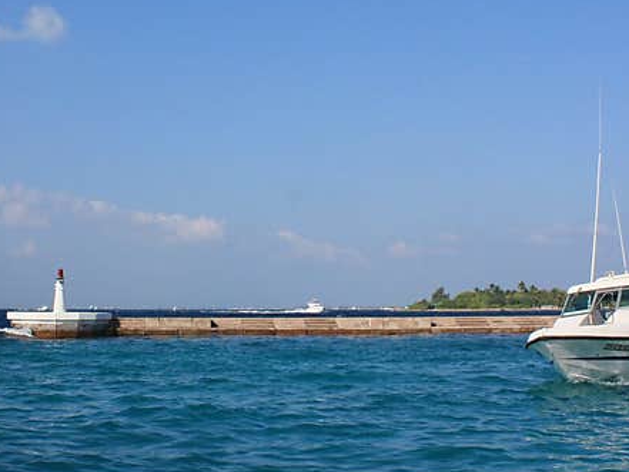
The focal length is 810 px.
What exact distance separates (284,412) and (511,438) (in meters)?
5.66

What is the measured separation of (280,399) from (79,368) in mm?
14255

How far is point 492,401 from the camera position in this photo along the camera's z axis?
21.9m

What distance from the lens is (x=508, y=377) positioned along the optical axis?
1172 inches

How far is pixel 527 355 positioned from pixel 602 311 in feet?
45.1

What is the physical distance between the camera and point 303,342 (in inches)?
2198

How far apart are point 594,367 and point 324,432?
43.5 ft

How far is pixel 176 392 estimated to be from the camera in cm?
2332

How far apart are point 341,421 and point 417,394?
628 cm

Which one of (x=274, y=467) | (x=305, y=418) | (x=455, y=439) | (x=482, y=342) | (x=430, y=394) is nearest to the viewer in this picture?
(x=274, y=467)

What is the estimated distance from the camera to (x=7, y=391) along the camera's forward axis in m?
23.8

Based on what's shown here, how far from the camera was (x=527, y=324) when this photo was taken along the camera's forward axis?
68.2 meters

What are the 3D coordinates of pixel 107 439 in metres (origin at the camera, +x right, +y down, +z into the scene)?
(-3.89, 3.85, 14.99)

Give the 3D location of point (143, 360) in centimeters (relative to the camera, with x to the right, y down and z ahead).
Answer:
(-815, 595, 3810)

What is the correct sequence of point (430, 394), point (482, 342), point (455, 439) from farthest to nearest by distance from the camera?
point (482, 342), point (430, 394), point (455, 439)

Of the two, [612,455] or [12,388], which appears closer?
[612,455]

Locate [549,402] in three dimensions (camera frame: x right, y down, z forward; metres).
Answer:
(6.26, 4.47, 21.64)

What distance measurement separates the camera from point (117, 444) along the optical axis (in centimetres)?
1457

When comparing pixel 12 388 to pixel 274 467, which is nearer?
pixel 274 467

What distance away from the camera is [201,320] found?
6354cm

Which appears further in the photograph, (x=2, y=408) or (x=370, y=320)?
(x=370, y=320)

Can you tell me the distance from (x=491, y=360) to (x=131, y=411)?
23.8 meters

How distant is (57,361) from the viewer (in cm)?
3699
